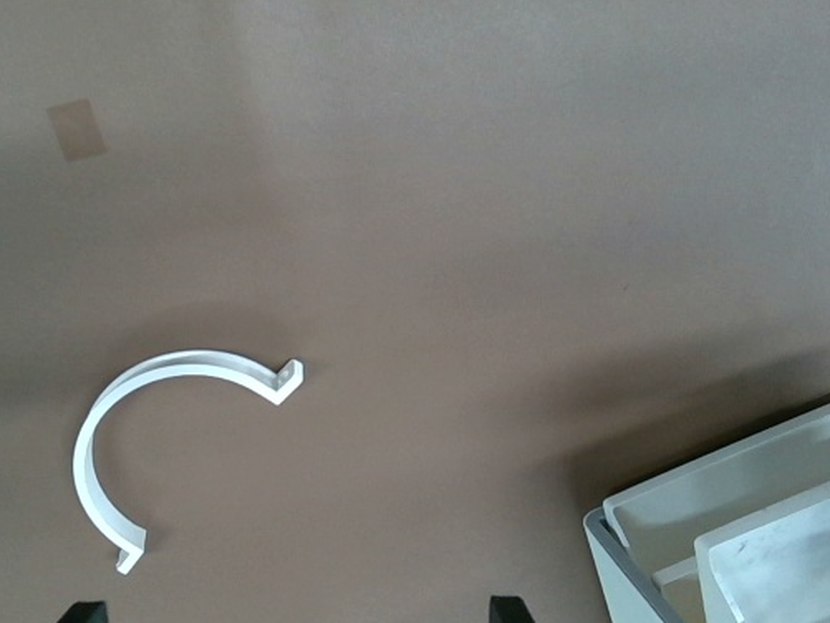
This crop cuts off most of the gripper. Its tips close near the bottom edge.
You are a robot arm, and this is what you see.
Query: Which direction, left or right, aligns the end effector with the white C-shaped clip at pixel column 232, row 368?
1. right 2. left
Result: 2
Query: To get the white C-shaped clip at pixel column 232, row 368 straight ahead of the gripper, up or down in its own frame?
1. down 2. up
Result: 2
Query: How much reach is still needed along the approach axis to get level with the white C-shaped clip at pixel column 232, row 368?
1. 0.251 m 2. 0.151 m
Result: 1
